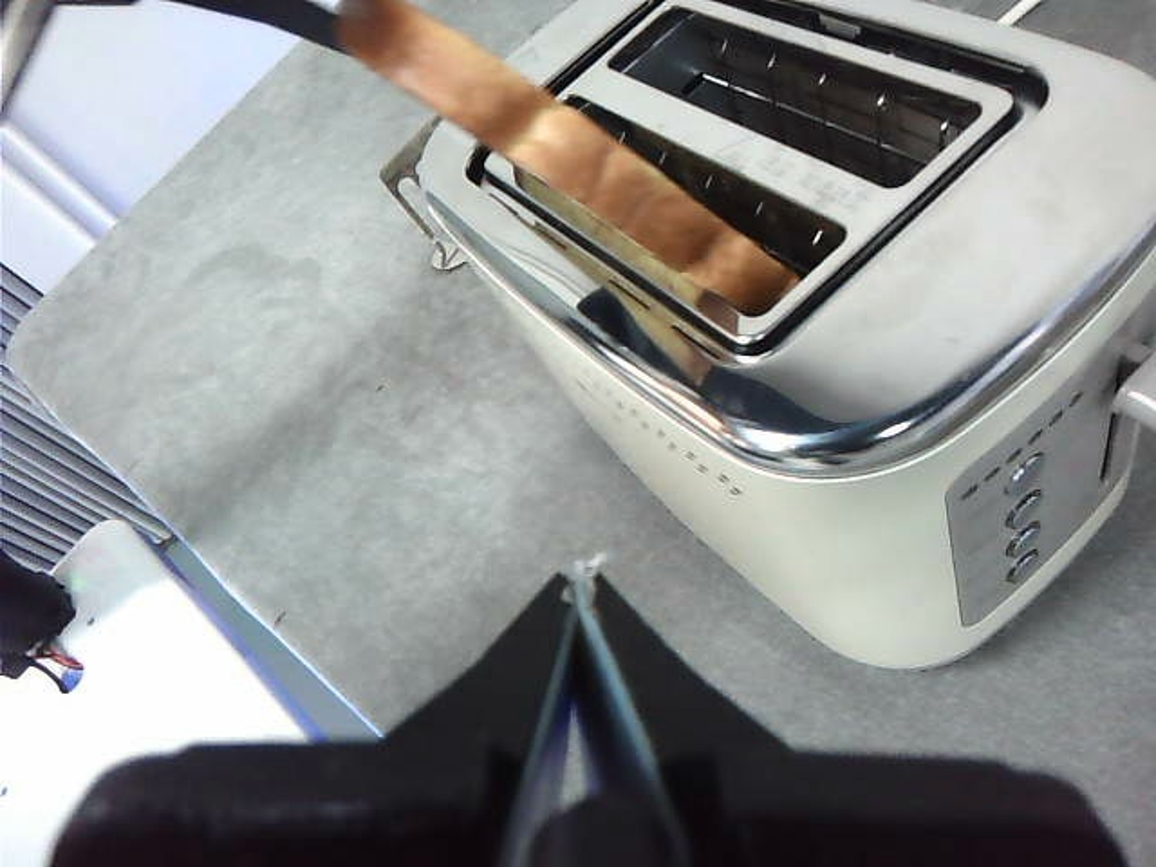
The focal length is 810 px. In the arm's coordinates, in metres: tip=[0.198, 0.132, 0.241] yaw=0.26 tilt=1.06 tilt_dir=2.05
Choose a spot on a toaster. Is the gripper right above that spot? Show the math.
Toaster: pixel (848, 380)
Where the gripper would land: (811, 855)
Gap right in the image ~ 0.048 m
Gap up in the image ~ 0.068 m
Image right, in the arm's axes = (cos(yaw), sin(yaw)) = (cos(0.26), sin(0.26)) = (0.966, 0.257)
Image up, in the arm's axes = (-sin(yaw), cos(yaw)) = (-0.257, 0.966)
Move = gap right * image right + gap up * image up = 0.048 * (0.966, 0.257) + 0.068 * (-0.257, 0.966) = (0.029, 0.078) m
Goal = tip + move = (0.198, 0.132) + (0.029, 0.078) = (0.227, 0.210) m
Length of the move = sqrt(0.029**2 + 0.078**2) = 0.083 m
Lined up (within 0.02 m)? 0.083 >= 0.02, so no
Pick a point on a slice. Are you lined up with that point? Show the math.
Slice: pixel (578, 172)
Where the gripper would land: (811, 855)
Gap right in the image ~ -0.006 m
Gap up in the image ~ 0.122 m
Image right, in the arm's axes = (cos(yaw), sin(yaw)) = (cos(0.26), sin(0.26)) = (0.966, 0.257)
Image up, in the arm's axes = (-sin(yaw), cos(yaw)) = (-0.257, 0.966)
Move = gap right * image right + gap up * image up = -0.006 * (0.966, 0.257) + 0.122 * (-0.257, 0.966) = (-0.037, 0.116) m
Goal = tip + move = (0.198, 0.132) + (-0.037, 0.116) = (0.161, 0.248) m
Length of the move = sqrt((-0.037)**2 + 0.116**2) = 0.122 m
Lined up (within 0.02 m)? 0.122 >= 0.02, so no
